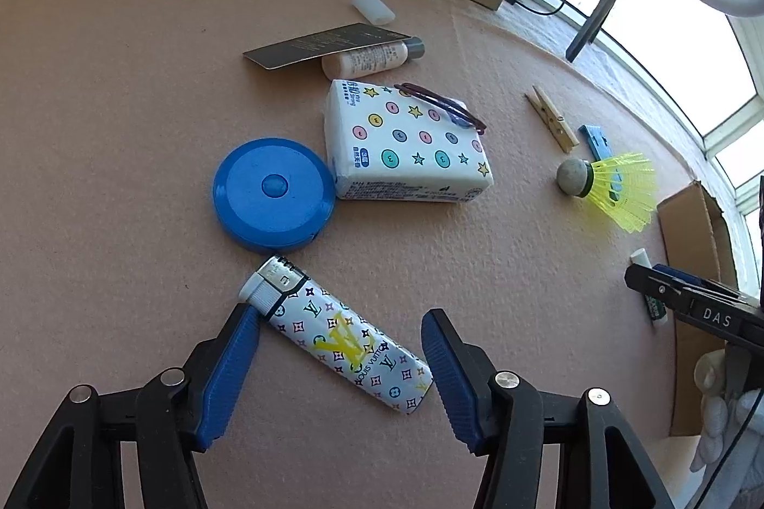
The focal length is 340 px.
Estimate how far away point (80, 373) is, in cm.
9.3
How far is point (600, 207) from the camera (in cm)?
18.9
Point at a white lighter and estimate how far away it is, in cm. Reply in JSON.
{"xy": [297, 307], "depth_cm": 11.5}
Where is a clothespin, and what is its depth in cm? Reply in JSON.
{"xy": [539, 101], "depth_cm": 21.7}
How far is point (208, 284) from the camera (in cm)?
12.1
